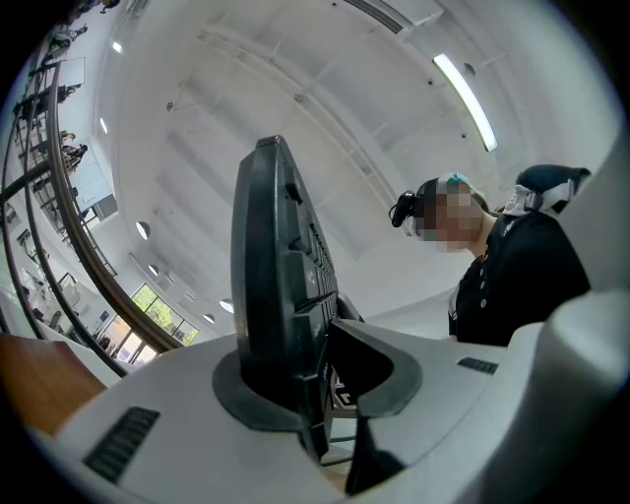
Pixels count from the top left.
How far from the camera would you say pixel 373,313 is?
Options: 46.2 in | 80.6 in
80.6 in
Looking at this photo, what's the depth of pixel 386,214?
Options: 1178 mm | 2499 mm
2499 mm
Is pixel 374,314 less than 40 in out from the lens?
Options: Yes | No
No
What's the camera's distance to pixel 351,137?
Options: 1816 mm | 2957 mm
1816 mm
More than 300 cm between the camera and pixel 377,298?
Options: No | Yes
No
